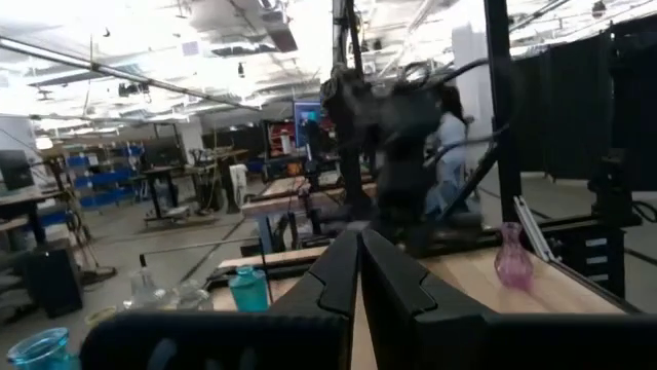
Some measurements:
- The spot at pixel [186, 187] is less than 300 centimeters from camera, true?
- no
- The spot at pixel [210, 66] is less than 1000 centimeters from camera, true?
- yes
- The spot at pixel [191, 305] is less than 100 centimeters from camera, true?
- yes
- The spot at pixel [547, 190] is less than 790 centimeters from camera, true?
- yes
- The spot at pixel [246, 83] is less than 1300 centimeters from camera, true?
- yes
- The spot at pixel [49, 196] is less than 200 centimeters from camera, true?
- no
